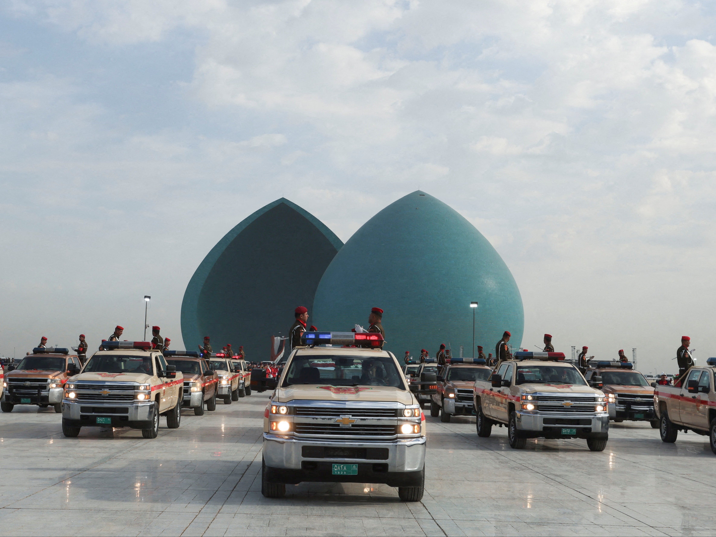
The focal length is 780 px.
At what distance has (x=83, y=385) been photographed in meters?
15.7

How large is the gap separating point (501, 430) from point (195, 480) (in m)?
13.0

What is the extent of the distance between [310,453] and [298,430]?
30cm

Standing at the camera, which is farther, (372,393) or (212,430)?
(212,430)

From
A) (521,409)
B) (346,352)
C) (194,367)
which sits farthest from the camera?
(194,367)

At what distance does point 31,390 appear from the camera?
73.9 feet

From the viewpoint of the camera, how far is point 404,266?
256ft

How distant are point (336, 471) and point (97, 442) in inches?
331

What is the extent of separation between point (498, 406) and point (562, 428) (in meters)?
2.22

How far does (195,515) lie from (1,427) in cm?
1176

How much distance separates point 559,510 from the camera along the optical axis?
9057 millimetres

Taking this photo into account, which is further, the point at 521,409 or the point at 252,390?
the point at 252,390

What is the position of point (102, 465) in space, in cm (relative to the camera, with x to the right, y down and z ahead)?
(-391, 302, 1193)

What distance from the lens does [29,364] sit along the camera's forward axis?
78.1 ft

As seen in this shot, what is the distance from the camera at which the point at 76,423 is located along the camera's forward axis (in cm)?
1574

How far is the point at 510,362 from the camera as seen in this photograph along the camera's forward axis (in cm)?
1776

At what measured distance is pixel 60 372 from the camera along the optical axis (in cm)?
2368

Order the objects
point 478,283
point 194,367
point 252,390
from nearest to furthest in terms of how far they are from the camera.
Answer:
point 194,367, point 252,390, point 478,283

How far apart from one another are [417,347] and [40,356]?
2128 inches

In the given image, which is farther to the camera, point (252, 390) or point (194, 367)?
point (252, 390)

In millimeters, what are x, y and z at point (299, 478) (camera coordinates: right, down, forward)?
(-667, 2397, 8907)

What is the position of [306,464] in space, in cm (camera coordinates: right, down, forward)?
(-58, 223, 887)

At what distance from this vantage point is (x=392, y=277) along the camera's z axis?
255 feet
